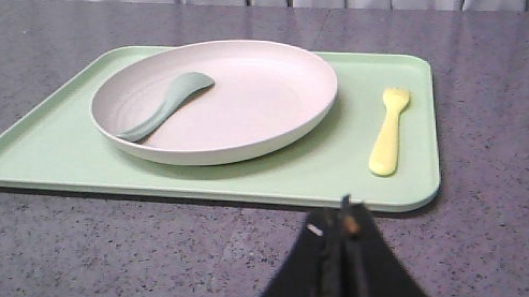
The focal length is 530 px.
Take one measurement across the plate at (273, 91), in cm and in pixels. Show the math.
Physical size ≈ 21.5 cm
Edge pixels: (91, 115), (336, 90)
Size in the image = √((336 - 91)² + (115 - 90)²) = 246 px
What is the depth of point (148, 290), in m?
0.325
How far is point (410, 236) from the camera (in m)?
0.360
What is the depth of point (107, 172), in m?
0.431
